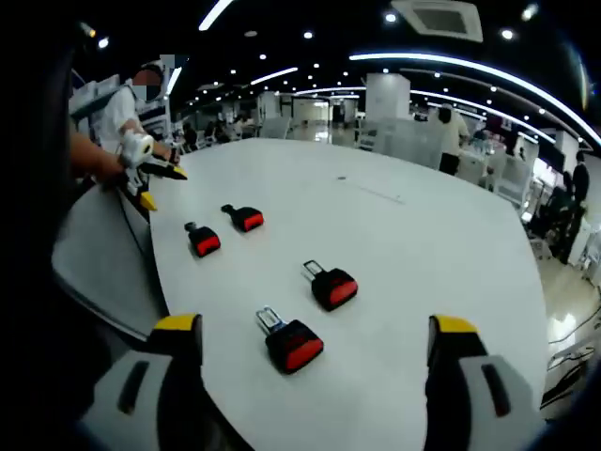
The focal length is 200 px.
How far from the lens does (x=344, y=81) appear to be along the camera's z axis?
5196 millimetres

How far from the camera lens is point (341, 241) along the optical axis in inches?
14.77

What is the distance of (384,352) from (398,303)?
0.079 metres

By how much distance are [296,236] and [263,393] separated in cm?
29.5

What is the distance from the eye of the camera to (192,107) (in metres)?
5.124

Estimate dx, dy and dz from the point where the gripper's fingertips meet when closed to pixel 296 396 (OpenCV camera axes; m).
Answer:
(-0.014, 0.104, 0.021)

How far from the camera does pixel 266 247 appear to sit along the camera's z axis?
37.5 cm

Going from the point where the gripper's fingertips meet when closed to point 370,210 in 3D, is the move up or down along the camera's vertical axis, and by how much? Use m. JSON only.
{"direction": "up", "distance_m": 0.110}

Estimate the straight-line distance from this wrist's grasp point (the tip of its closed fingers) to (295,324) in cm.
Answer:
7.7

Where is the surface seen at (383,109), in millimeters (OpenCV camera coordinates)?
(1797, -2819, 3772)

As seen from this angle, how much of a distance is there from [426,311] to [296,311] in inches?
6.99

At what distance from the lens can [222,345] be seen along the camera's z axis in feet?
0.654

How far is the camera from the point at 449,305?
8.43 inches

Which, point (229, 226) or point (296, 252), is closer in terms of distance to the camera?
point (296, 252)

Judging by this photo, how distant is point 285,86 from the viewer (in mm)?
5857

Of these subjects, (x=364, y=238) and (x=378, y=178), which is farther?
(x=378, y=178)

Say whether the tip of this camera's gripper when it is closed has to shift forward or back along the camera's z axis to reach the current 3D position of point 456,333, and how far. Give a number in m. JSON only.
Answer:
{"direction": "back", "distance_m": 0.059}

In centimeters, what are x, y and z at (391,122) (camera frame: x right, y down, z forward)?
(55.1, -70.2, 107.7)

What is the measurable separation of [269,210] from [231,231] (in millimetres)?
122

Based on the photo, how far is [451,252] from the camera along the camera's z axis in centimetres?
30.9

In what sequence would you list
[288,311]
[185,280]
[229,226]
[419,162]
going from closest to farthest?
[288,311] < [185,280] < [229,226] < [419,162]

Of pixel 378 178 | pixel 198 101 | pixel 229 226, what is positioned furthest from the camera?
pixel 198 101

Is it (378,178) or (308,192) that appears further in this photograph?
(378,178)

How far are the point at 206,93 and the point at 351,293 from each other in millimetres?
7735

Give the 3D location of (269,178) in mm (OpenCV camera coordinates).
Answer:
(-152, -218, 801)

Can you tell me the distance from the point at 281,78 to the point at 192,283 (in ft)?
24.141

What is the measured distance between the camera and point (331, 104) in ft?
18.130
